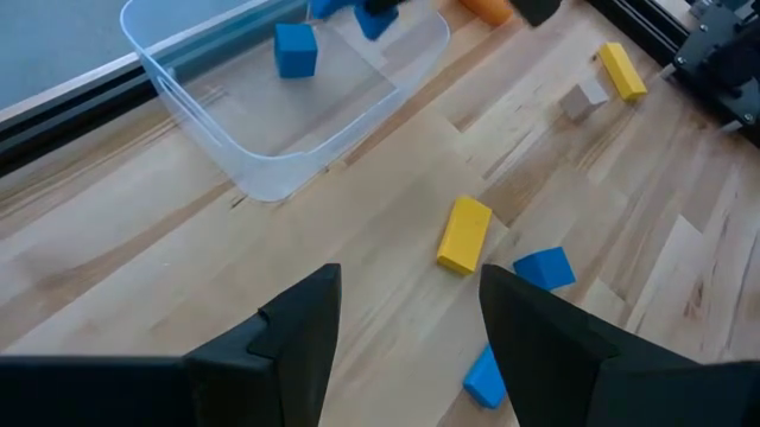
<question>6 centimetres of clearance, enough for the blue cube at (293, 34)?</question>
<answer>Yes.</answer>
<question>Judging from the image, how far is the plain wooden cube at (587, 96) from the yellow block at (463, 239)?</question>
<answer>22.1 centimetres</answer>
<question>Depth reading at the yellow block at (463, 239)?</question>
<answer>Roughly 30.6 centimetres.</answer>
<question>From this photo, how wide is the yellow block at (463, 239)?</question>
<answer>roughly 3.2 centimetres</answer>
<question>Please report the distance between the lens and the blue cube at (293, 34).</question>
<answer>30.8 centimetres, roughly.</answer>
